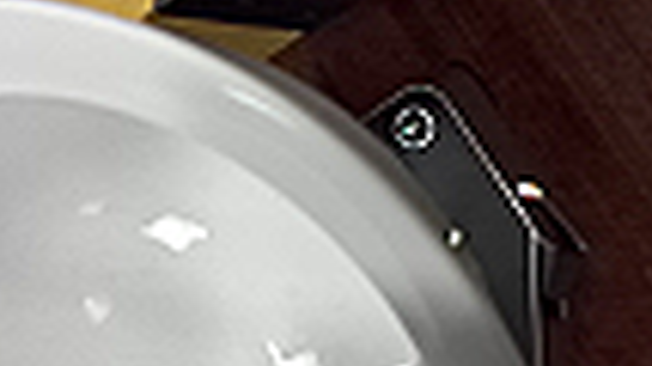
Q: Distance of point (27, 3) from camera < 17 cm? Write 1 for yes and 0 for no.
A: 1
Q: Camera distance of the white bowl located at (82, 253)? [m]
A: approx. 0.174 m
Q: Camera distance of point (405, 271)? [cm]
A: approx. 10.9 cm
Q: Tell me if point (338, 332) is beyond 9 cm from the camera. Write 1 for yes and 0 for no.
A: 1
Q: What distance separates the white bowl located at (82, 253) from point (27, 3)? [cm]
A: approx. 8.6 cm
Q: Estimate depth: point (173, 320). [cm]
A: approx. 18.0 cm
